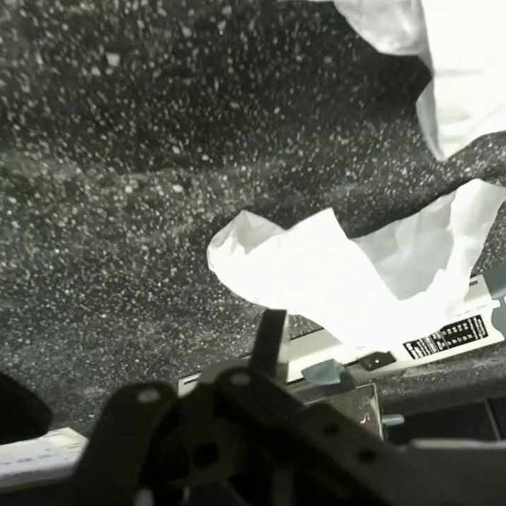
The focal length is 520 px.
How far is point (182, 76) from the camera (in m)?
0.220
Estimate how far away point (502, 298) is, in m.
0.373
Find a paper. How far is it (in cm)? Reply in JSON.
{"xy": [375, 285], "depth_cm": 23.1}
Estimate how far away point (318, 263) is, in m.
0.229
